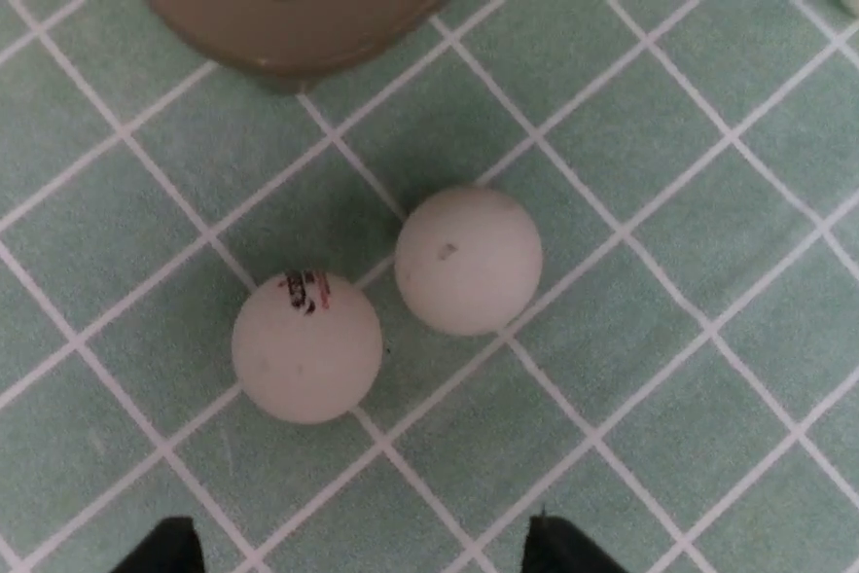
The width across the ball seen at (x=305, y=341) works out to 4 cm.
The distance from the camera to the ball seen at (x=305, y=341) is 21 cm.
